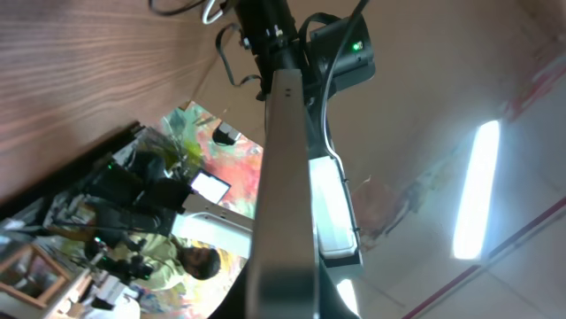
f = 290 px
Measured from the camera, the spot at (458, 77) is 33.6 in away.
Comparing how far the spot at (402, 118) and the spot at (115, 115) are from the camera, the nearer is the spot at (115, 115).
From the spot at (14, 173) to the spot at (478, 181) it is 98.6 in.
